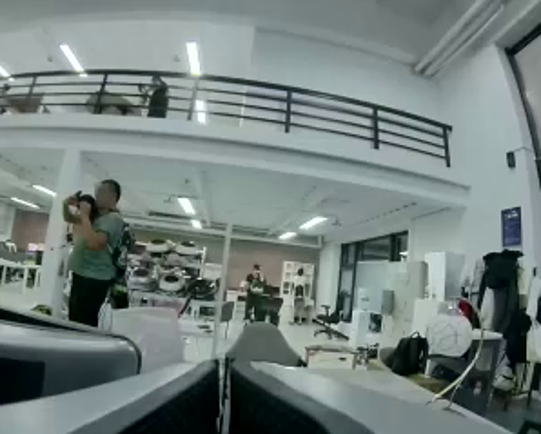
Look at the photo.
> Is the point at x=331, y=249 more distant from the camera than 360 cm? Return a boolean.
True
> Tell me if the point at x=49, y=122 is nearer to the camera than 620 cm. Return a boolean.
True
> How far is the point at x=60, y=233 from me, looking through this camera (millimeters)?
Approximately 2490 mm
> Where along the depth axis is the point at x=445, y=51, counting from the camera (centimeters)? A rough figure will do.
Approximately 352 cm
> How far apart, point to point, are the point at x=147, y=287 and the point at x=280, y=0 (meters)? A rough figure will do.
Approximately 4.26 m
